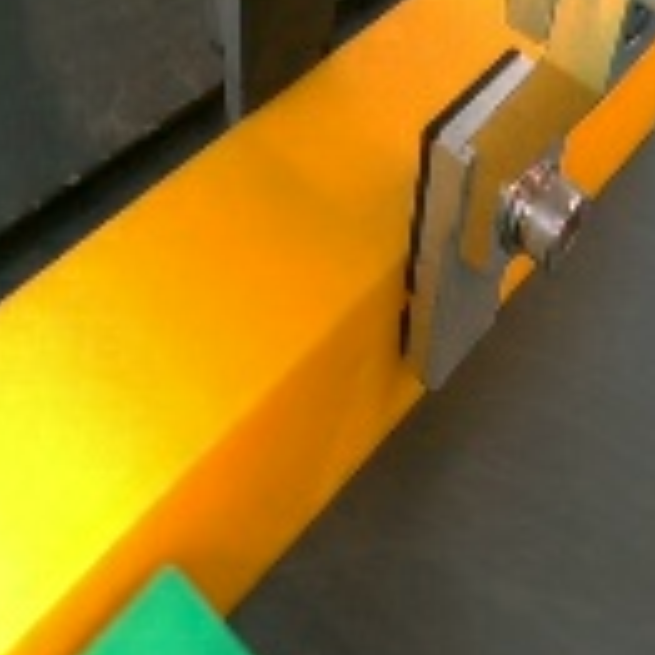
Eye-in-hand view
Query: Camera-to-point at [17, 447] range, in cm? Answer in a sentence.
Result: The point at [17, 447] lies at roughly 9.9 centimetres from the camera.
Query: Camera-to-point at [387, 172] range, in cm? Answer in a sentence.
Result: The distance between the lens and the point at [387, 172] is 13.4 centimetres.
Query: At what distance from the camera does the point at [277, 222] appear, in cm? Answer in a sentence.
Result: From the lens, the point at [277, 222] is about 12.6 centimetres away.
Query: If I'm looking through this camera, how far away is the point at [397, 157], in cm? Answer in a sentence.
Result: The distance from the camera to the point at [397, 157] is 13.7 centimetres.
